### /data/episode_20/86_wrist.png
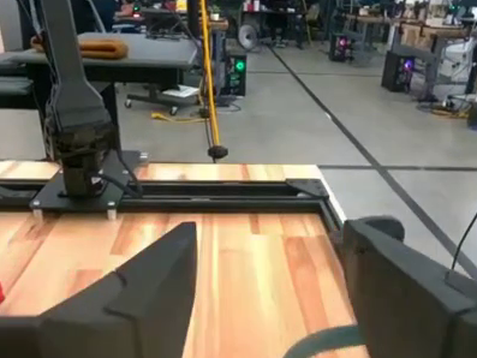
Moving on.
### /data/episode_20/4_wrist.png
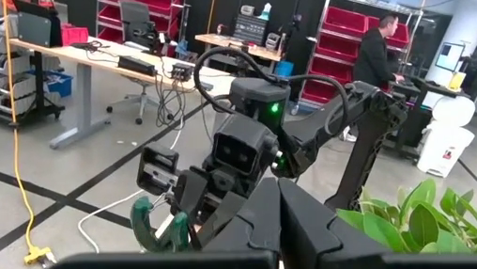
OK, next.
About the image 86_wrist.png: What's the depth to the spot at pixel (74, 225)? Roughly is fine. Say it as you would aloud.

Fifty-five centimetres.

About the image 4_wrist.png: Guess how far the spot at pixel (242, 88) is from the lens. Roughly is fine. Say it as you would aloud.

Thirty-four centimetres.

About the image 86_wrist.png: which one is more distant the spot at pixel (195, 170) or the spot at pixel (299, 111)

The spot at pixel (299, 111).

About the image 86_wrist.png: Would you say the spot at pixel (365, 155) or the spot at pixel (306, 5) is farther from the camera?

The spot at pixel (306, 5).

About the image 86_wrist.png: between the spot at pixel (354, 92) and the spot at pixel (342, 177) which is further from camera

The spot at pixel (354, 92).

